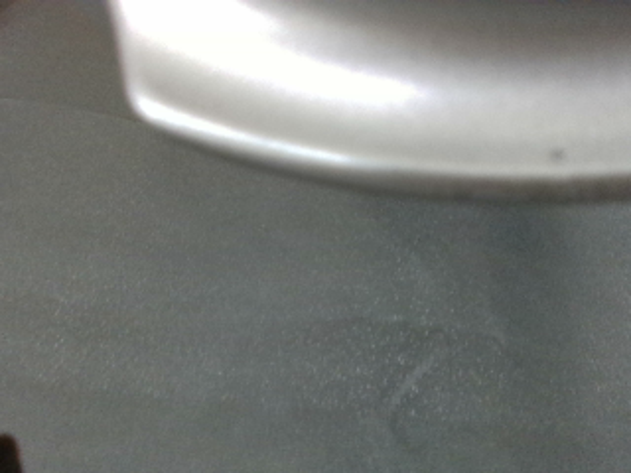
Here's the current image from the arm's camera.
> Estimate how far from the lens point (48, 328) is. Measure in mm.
About 275 millimetres.
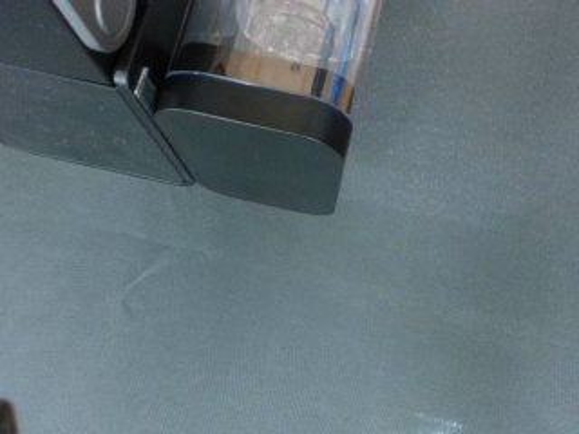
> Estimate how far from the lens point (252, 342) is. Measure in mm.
About 387 millimetres.
